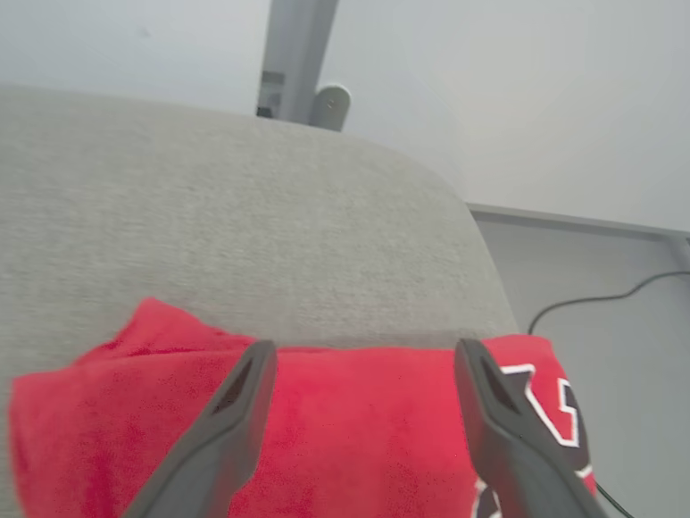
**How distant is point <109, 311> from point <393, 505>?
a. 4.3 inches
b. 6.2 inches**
b

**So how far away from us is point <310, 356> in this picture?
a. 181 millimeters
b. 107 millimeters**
a

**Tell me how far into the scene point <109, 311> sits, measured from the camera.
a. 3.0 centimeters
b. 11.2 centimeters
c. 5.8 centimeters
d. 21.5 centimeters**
d

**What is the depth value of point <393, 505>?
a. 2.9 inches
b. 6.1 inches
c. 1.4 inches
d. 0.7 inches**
b

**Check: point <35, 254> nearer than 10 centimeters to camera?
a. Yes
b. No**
b

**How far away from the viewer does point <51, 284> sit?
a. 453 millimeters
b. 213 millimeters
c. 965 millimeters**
b

